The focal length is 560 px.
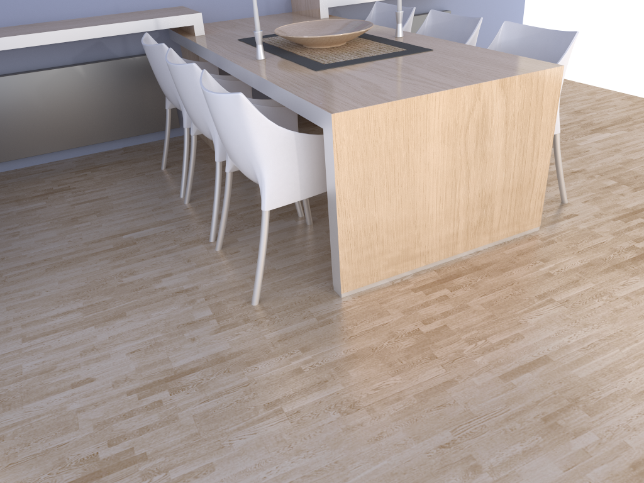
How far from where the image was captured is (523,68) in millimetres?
2137

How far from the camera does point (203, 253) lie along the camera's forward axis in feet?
8.17

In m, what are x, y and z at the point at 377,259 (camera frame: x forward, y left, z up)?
(2.13, -0.21, -0.07)

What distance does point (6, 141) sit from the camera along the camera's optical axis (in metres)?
3.42

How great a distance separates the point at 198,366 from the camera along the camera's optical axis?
72.7 inches

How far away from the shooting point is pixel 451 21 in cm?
306

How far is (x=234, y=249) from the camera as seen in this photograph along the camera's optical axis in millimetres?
2502

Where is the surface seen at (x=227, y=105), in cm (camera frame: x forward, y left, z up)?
(186, 31, 45)

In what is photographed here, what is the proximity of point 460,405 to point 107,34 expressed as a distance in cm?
269

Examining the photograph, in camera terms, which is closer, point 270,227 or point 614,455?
point 614,455

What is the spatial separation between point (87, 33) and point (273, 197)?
1805 mm

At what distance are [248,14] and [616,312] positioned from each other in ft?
9.89

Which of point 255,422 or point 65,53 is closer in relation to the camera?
point 255,422

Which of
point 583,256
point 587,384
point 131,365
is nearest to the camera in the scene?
point 587,384

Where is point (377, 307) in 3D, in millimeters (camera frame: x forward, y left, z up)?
(2063, -206, -245)

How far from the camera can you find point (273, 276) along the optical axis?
7.53 ft

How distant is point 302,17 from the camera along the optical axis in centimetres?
366

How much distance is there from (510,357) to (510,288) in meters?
0.39

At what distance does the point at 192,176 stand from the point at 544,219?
175cm

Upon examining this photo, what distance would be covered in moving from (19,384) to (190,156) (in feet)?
4.60

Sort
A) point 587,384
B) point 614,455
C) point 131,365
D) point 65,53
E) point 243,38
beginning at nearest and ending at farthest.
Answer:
point 614,455
point 587,384
point 131,365
point 243,38
point 65,53

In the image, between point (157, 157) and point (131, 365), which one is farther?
point (157, 157)

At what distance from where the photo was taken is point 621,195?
2.73 meters
